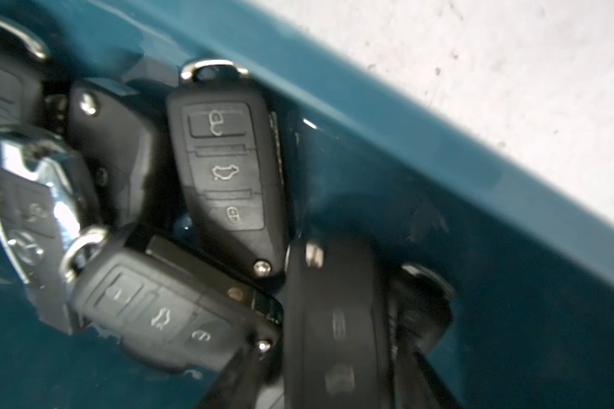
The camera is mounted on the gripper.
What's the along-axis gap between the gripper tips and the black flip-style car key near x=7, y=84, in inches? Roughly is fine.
About 1 in.
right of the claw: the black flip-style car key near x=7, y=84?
No.
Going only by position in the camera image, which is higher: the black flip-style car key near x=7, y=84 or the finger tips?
The black flip-style car key near x=7, y=84.
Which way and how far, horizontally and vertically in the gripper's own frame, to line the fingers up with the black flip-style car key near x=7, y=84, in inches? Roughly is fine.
Left: 4 in and up: 3 in.
